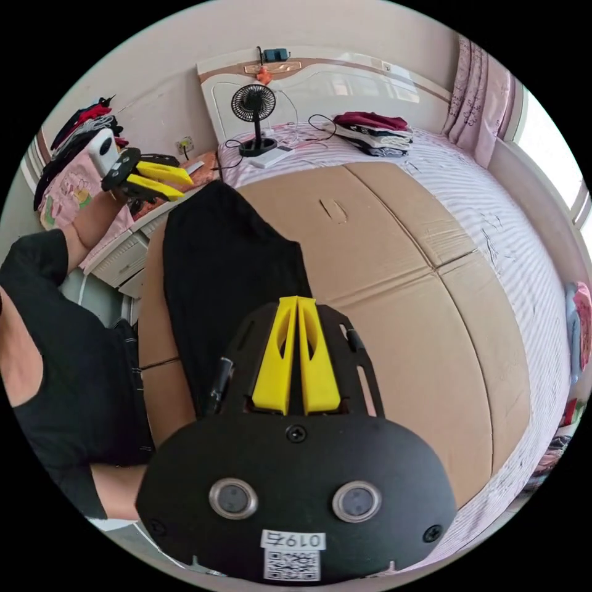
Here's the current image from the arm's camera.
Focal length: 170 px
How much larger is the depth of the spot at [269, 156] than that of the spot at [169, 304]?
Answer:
About 11.4 inches.
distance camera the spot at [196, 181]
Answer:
About 28.3 inches.
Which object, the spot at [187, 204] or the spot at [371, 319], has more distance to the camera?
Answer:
The spot at [187, 204].
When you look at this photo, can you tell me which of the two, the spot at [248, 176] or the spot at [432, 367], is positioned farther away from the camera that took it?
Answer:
The spot at [248, 176].
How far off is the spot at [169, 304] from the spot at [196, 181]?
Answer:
About 30.3 inches.
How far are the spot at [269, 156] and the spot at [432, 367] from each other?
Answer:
About 39.8 inches.
